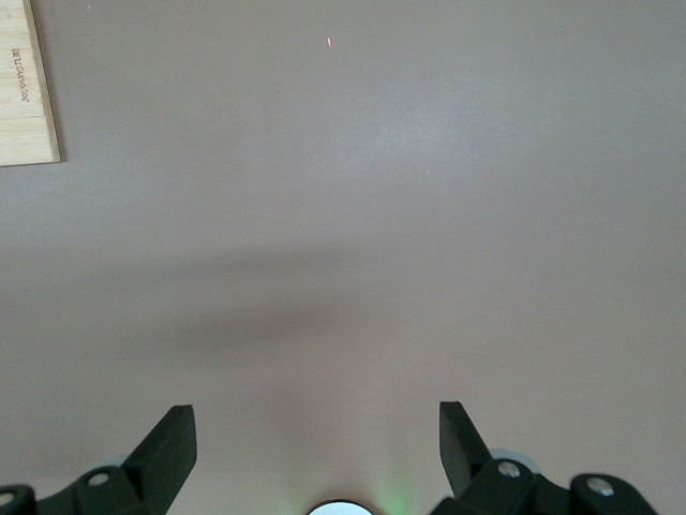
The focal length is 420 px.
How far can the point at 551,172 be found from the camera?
604 mm

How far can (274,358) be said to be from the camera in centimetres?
66.6

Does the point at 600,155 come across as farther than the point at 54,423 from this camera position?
No

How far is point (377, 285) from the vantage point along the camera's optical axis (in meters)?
0.641

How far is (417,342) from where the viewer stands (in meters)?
0.656

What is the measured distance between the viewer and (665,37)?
567mm

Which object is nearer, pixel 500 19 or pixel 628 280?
pixel 500 19

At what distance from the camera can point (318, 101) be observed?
1.948 ft

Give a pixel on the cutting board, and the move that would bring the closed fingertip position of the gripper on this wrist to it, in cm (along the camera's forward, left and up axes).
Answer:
(27, 90), offset (42.0, 44.1, 29.9)

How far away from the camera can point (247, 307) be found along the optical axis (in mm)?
652

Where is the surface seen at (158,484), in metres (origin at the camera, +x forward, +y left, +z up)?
(0.120, 0.055, -0.066)

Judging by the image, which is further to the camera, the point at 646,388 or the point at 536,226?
the point at 646,388

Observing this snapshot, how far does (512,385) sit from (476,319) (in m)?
0.130

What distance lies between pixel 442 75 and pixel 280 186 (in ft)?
0.918

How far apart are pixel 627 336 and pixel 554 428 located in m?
0.189

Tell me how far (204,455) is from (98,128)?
54.9 cm

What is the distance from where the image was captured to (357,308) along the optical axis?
648 mm

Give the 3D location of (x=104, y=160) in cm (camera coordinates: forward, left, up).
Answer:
(61.5, 36.1, 14.8)
